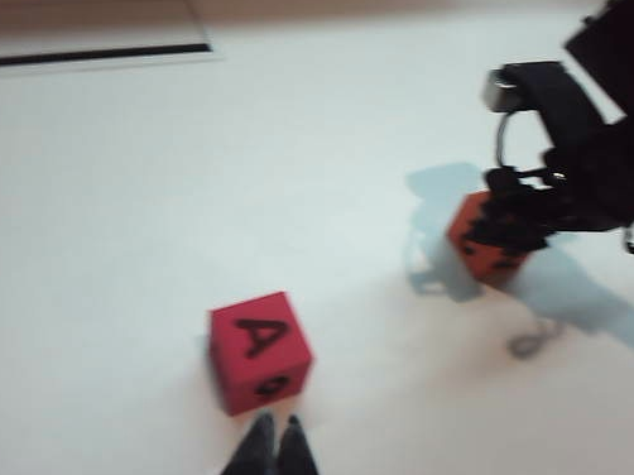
1. What's the depth to the red block at (x=258, y=345)? Reply in plain English.
I'd say 34.6cm.
2. Planning a pinch grasp on the red block at (x=258, y=345): how wide is it? Reply in plain English.
About 6.0cm across.
